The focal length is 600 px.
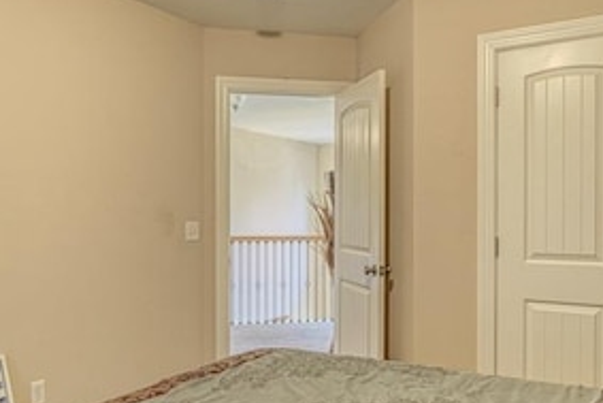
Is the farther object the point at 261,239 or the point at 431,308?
the point at 261,239

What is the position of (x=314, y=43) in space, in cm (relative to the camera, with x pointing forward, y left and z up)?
(400, -7, 103)

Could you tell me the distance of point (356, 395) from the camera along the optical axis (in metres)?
1.72

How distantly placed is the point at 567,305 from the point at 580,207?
45 centimetres

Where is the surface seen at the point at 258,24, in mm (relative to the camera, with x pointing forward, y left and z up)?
(3787, 277, 1101)

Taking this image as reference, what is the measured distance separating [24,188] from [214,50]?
1.63 m

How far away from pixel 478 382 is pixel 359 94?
84.2 inches

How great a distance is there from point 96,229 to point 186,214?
706 millimetres

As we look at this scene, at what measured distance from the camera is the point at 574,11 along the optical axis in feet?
9.31

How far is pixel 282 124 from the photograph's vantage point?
7473 millimetres

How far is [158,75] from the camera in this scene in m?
3.54

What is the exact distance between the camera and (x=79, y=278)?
3.02 meters

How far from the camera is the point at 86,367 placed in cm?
304

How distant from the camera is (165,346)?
354cm

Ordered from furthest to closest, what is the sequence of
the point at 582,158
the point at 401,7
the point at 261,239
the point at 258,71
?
the point at 261,239 → the point at 258,71 → the point at 401,7 → the point at 582,158

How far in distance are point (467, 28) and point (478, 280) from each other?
125cm

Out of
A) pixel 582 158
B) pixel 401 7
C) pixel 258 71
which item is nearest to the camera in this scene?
pixel 582 158

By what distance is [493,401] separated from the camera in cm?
165

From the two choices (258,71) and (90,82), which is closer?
(90,82)

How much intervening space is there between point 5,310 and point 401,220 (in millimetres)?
2044

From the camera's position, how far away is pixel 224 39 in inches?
153

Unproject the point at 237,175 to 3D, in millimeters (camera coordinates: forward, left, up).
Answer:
(7968, 871, 332)

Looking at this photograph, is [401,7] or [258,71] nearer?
[401,7]
